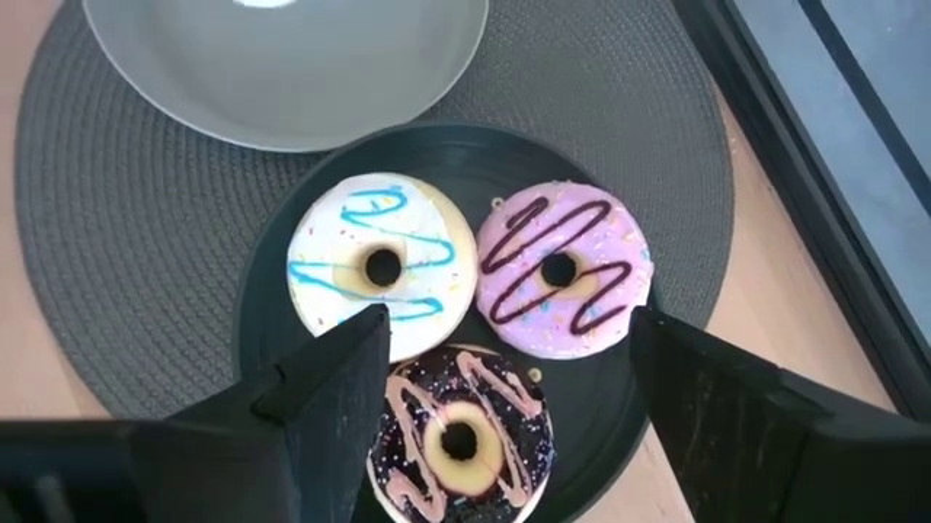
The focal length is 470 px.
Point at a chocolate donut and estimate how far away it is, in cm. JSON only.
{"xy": [460, 456], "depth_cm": 19.7}
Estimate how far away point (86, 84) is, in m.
0.228
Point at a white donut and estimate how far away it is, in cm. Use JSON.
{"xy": [386, 215], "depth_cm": 20.0}
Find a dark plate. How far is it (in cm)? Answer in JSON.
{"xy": [480, 161], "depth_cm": 24.3}
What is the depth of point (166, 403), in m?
0.212
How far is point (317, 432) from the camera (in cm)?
6.9
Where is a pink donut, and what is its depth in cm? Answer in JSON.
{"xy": [560, 230], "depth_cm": 21.2}
